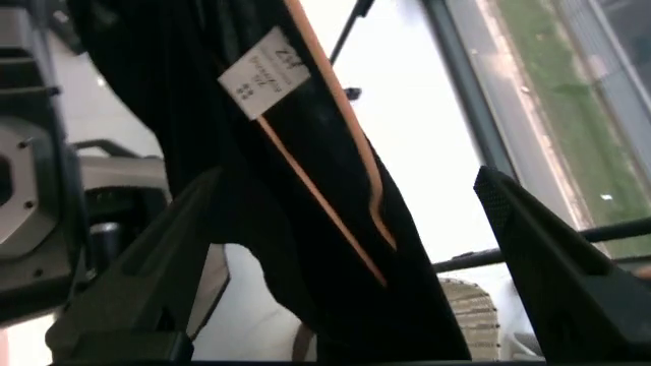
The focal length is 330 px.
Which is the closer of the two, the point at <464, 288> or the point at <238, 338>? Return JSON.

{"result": "point at <464, 288>"}

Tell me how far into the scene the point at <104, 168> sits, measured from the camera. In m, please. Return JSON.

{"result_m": 0.794}

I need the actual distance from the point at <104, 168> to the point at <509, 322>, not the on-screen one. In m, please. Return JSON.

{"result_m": 1.377}

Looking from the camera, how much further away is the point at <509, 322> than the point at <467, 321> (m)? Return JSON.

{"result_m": 0.401}

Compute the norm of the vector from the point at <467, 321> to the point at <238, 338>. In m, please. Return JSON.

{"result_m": 0.639}

